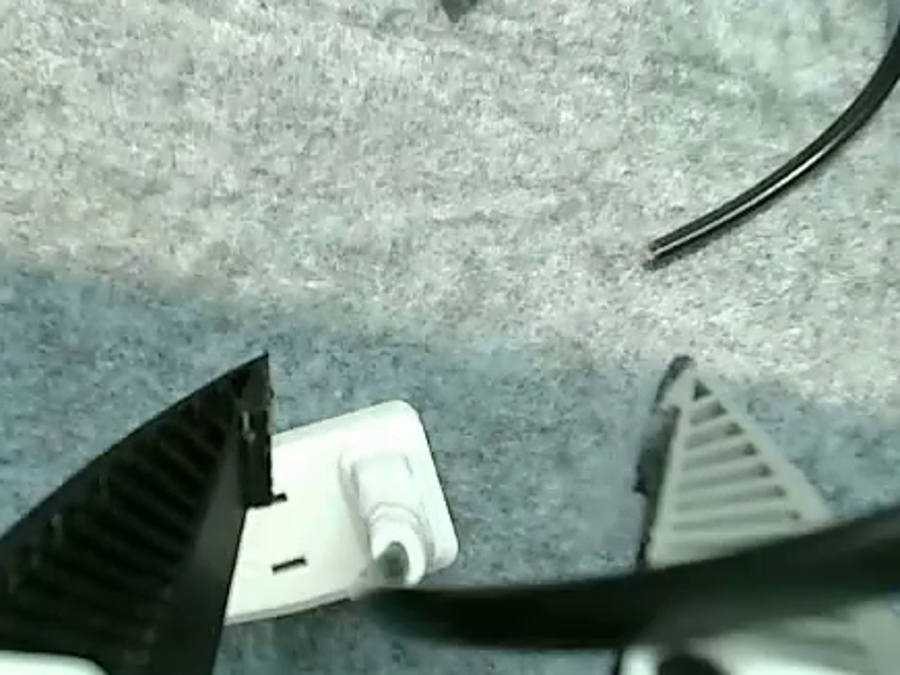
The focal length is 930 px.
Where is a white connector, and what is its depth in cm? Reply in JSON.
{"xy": [339, 515], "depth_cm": 17.9}
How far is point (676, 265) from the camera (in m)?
0.18
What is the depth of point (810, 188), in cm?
18.2
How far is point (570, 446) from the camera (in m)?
0.18
